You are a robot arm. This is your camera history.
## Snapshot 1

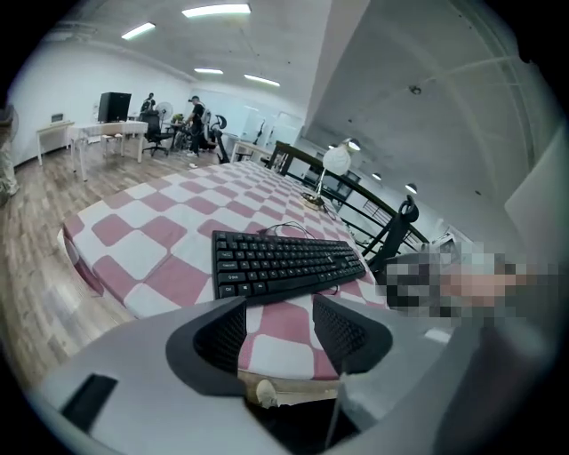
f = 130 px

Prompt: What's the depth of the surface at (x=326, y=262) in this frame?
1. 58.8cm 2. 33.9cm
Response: 2

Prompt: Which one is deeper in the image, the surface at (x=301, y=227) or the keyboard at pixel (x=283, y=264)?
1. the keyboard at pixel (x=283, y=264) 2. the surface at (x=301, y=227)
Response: 2

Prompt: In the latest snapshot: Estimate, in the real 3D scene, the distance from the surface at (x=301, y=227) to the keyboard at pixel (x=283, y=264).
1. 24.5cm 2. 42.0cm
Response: 1

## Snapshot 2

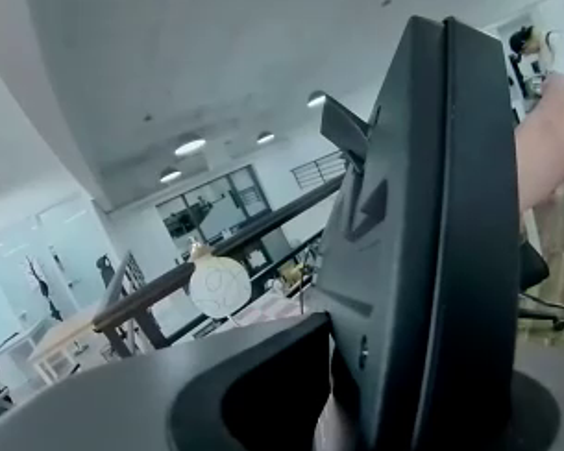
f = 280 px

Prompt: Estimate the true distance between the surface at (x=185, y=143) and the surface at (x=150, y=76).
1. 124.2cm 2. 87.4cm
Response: 1

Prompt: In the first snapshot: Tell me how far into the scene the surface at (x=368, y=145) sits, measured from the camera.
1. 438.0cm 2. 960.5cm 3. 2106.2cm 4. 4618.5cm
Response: 1

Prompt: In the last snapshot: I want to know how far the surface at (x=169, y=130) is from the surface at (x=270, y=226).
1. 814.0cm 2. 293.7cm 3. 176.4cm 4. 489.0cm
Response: 4

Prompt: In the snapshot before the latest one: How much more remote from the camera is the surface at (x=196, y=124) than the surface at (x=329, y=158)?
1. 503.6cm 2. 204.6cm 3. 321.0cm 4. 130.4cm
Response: 2

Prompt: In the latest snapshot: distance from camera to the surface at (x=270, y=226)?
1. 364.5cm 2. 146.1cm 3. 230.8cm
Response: 2

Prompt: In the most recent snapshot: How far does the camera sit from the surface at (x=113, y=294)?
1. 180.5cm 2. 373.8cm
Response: 1

